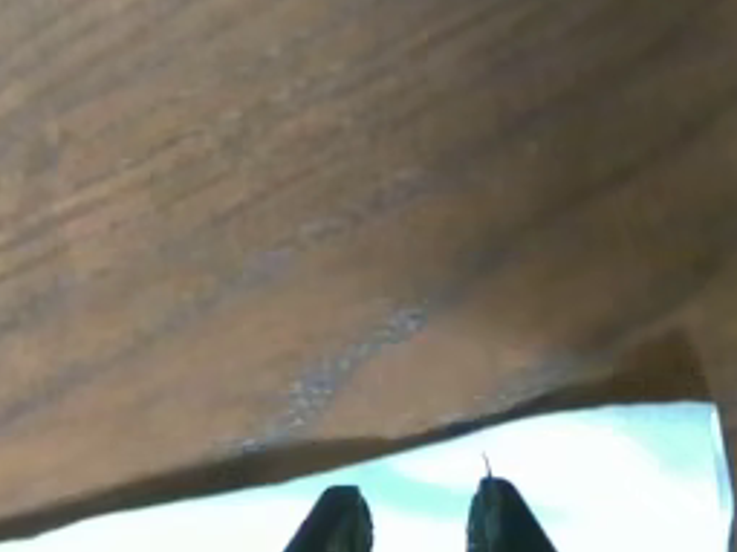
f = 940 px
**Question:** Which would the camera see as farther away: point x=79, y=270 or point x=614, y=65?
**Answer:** point x=79, y=270

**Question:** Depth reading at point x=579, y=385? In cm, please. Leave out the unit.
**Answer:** 17.6

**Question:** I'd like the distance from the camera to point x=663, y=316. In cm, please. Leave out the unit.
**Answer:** 17.3

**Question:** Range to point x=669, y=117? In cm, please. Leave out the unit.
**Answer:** 17.5

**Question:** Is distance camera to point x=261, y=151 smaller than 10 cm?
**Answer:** nope

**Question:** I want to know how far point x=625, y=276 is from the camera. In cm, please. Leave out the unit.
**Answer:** 17.5

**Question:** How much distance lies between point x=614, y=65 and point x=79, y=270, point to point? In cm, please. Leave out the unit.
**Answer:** 12.2

